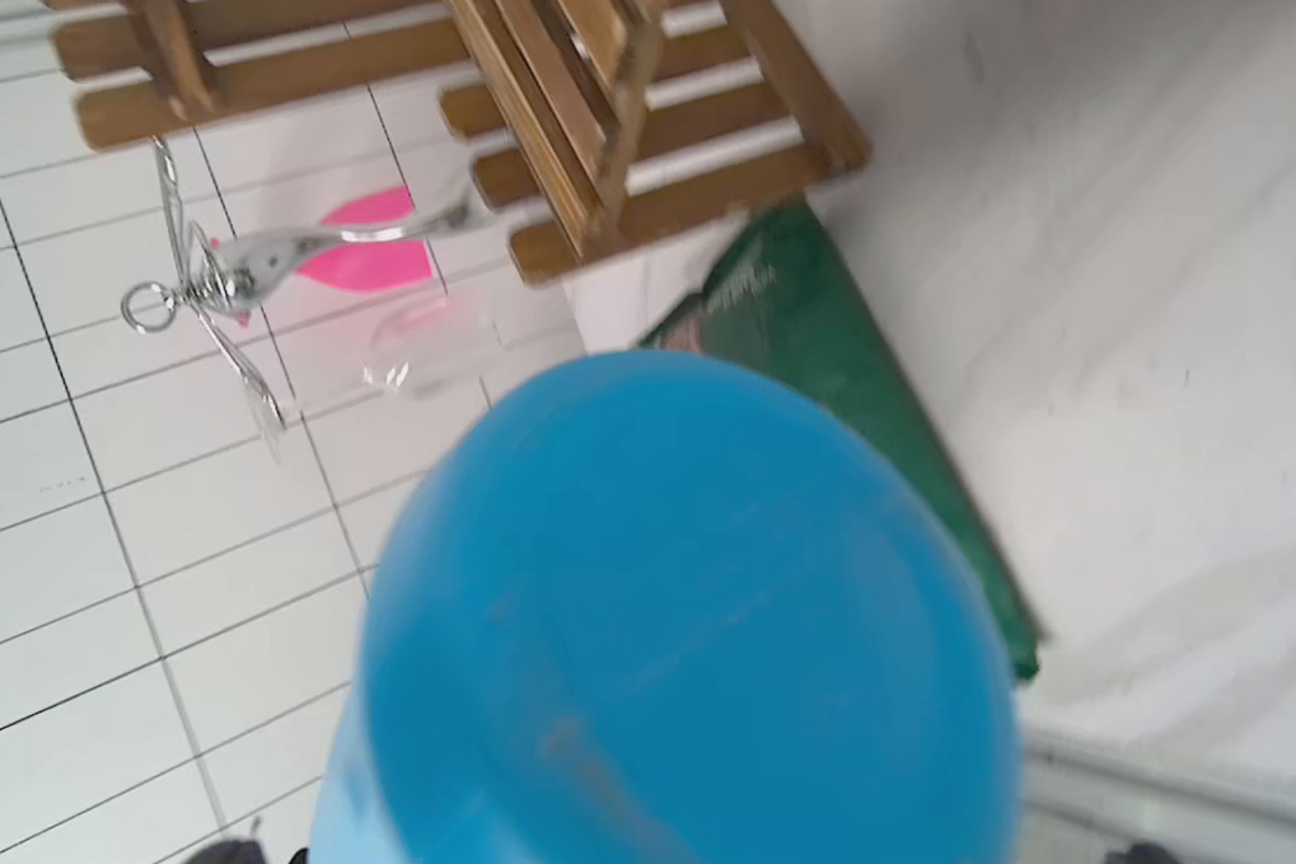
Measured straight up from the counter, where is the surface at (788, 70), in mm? Roughly 16 millimeters
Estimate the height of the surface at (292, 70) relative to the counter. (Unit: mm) Roughly 221 millimeters
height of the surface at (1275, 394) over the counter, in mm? Roughly 0 millimeters
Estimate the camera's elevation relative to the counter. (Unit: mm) Roughly 262 millimeters
